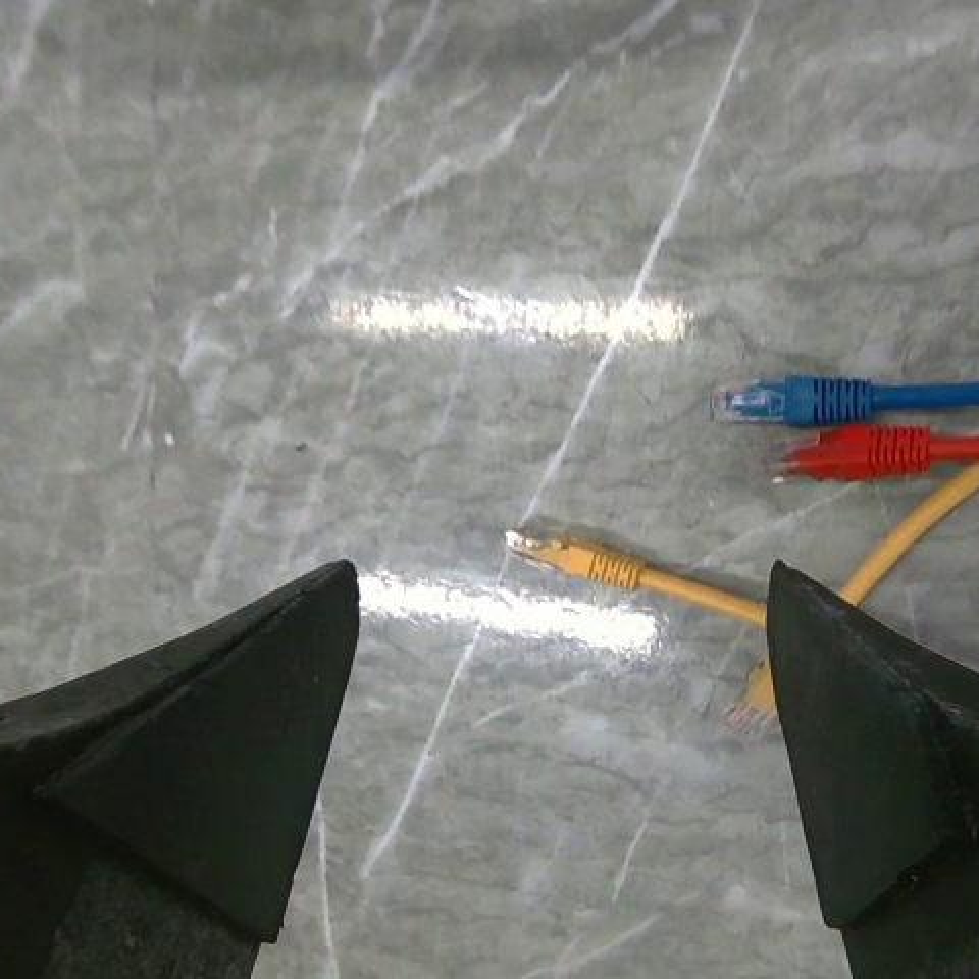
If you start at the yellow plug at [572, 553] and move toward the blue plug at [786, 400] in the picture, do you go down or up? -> up
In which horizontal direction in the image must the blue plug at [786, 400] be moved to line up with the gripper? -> left
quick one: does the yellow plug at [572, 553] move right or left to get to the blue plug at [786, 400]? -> right
